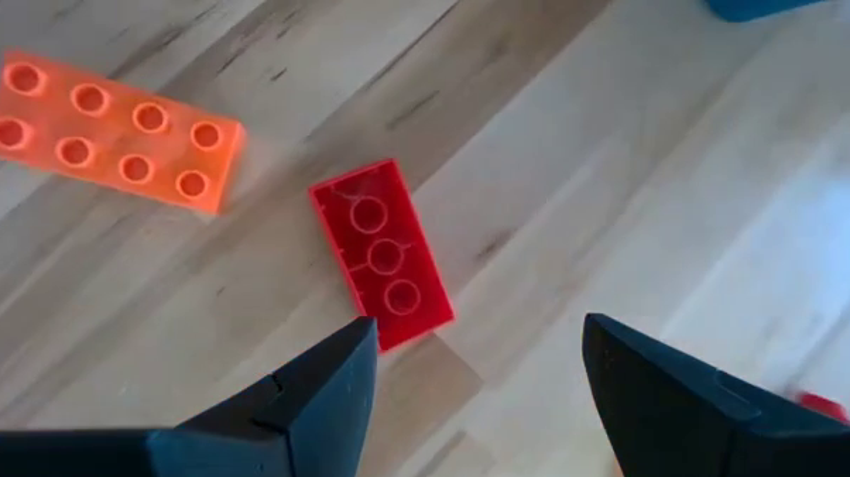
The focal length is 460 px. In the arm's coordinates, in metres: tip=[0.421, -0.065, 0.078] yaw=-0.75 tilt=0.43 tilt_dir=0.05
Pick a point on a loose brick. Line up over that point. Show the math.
Loose brick: pixel (381, 253)
Where the gripper would land: (418, 296)
Error right in the image ≈ -0.014 m
Error up in the image ≈ 0.016 m
Image right, in the arm's axes = (cos(yaw), sin(yaw)) = (cos(-0.75), sin(-0.75)) = (0.732, -0.682)
Image up, in the arm's axes = (-sin(yaw), cos(yaw)) = (0.682, 0.732)
Move = error right × image right + error up × image up = -0.014 × (0.732, -0.682) + 0.016 × (0.682, 0.732) = (0.001, 0.021) m
Target = tip + move = (0.421, -0.065) + (0.001, 0.021) = (0.422, -0.044) m
Distance to move = √(0.001² + 0.021²) = 0.021 m
Lined up already (within 0.02 m)? 0.021 ≥ 0.02, so no
